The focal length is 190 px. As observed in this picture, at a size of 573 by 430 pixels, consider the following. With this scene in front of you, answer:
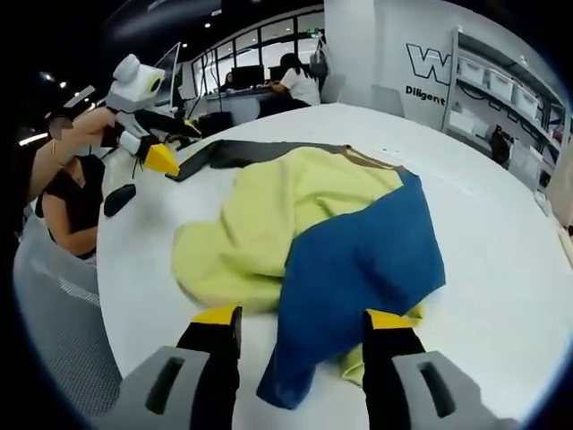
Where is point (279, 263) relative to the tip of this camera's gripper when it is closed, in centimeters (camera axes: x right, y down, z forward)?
(-2.6, -2.2, 2.9)

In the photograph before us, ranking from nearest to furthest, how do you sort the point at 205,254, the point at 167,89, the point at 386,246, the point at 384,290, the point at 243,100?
1. the point at 384,290
2. the point at 386,246
3. the point at 205,254
4. the point at 167,89
5. the point at 243,100

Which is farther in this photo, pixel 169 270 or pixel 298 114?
pixel 298 114

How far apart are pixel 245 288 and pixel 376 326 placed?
0.114 metres

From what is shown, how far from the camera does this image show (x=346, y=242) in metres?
0.171

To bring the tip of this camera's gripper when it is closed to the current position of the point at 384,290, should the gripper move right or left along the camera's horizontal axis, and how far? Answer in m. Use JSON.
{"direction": "right", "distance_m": 0.057}

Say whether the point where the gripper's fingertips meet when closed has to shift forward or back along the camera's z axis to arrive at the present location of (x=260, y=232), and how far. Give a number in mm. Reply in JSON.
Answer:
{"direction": "forward", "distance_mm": 60}

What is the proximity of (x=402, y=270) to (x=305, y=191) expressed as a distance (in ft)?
0.538

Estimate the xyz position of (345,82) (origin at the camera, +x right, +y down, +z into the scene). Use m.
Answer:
(0.477, -1.420, 1.458)

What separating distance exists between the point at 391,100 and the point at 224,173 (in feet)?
6.398

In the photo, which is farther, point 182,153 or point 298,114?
point 298,114

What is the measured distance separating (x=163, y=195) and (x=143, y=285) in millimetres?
190

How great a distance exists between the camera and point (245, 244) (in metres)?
0.175

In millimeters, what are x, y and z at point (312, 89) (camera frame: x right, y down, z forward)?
(149, -1395, 1579)

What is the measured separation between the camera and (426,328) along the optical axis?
0.393 feet

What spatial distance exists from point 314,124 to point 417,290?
537mm

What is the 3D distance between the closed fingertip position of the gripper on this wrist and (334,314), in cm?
1.8

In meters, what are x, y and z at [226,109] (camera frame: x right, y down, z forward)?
(-0.933, -1.499, 2.008)

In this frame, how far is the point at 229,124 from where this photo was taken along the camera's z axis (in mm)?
2097

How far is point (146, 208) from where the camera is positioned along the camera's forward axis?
25.8cm

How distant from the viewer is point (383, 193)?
9.86 inches

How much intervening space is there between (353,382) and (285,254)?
122 millimetres

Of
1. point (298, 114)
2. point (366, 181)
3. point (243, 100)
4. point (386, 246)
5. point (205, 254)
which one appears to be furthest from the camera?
point (243, 100)

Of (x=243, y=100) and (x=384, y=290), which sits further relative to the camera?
(x=243, y=100)

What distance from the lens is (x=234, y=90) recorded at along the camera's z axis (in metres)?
2.073

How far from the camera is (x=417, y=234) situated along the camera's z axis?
6.92 inches

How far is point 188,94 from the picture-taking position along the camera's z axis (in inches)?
162.10
